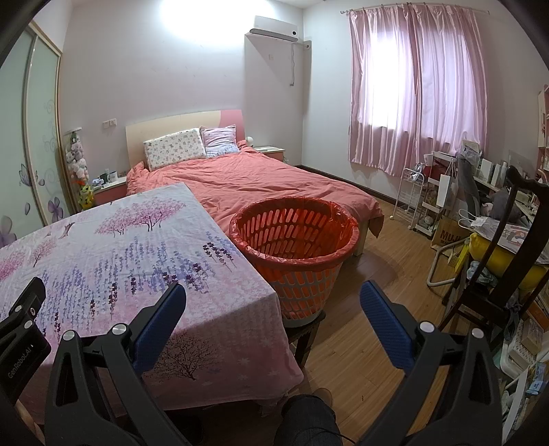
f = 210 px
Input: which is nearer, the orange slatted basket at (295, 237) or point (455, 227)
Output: the orange slatted basket at (295, 237)
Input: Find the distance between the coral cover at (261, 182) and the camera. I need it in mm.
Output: 1445 millimeters
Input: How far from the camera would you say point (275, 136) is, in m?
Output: 2.922 meters
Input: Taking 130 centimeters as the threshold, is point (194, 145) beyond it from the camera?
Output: yes
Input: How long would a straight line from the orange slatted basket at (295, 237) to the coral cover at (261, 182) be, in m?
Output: 0.924 meters
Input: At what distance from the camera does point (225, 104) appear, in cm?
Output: 231.8 centimeters
